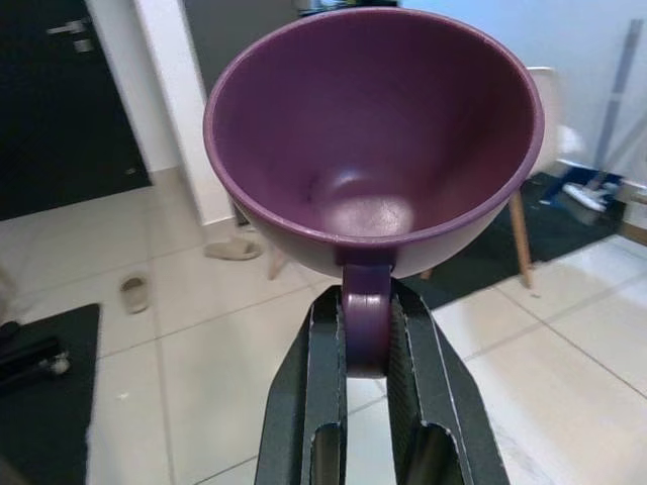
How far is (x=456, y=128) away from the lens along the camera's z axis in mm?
132

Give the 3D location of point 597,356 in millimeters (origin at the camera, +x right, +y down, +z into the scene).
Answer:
(669, 290, 1029)

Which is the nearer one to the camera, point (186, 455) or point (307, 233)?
point (307, 233)

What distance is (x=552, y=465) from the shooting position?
83.3cm

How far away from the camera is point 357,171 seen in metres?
0.161

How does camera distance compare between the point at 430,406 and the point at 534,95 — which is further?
the point at 534,95

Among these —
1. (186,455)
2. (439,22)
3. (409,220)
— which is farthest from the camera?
(186,455)

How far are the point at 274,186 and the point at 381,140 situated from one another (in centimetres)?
4.3

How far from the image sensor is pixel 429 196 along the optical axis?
5.73 inches

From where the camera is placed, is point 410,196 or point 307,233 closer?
point 307,233

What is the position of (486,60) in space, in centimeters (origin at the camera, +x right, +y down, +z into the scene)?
(4.2, -4.8, 11.0)

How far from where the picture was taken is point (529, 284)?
4.144ft

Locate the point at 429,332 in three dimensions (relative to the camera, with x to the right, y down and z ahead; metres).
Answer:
(0.019, 0.018, 0.080)

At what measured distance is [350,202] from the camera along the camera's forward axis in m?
0.158

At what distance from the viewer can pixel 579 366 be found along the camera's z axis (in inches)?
39.87

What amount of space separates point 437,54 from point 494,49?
0.018 meters

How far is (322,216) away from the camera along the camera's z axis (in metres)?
0.156

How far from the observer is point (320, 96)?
5.49 inches

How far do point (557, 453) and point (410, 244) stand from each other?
0.989m

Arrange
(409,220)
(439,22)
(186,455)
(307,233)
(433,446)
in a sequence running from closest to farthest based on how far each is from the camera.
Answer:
(433,446) < (307,233) < (439,22) < (409,220) < (186,455)

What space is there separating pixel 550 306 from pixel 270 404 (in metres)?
1.301

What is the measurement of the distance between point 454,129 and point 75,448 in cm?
116.2

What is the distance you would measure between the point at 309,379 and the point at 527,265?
132.5 cm
